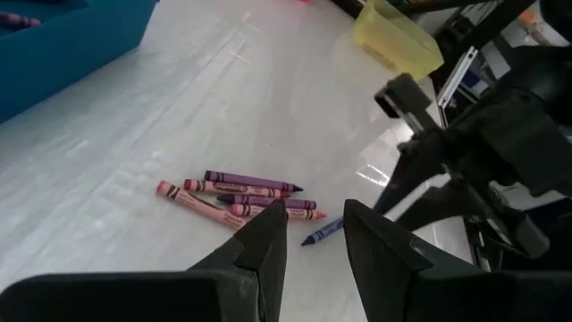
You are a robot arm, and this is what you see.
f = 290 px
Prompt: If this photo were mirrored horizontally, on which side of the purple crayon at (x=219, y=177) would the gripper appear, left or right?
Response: left

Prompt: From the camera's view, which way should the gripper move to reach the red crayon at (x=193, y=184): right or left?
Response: left

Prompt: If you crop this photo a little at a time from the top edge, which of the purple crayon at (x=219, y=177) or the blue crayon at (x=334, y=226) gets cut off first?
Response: the purple crayon

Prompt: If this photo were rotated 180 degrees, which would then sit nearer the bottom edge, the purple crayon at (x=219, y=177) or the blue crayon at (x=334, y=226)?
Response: the purple crayon

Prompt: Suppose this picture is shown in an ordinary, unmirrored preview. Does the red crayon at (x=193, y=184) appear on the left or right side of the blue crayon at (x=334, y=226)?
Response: left

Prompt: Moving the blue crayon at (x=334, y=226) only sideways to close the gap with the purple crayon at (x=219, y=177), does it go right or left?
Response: left

